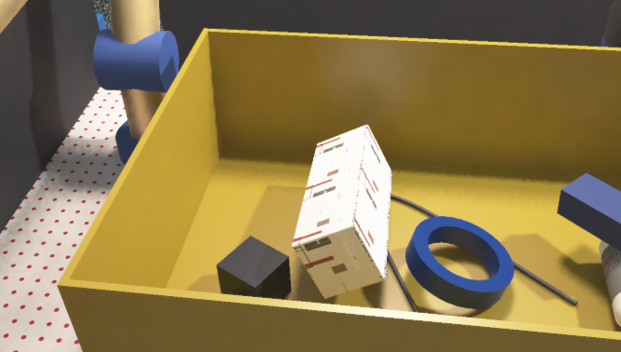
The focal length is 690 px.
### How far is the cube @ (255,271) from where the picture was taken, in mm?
~669 mm.

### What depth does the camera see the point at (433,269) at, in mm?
~663 mm.

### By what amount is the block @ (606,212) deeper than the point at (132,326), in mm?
~148 mm.

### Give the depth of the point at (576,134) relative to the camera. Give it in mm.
~817 mm.

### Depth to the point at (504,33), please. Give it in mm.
~1270 mm.

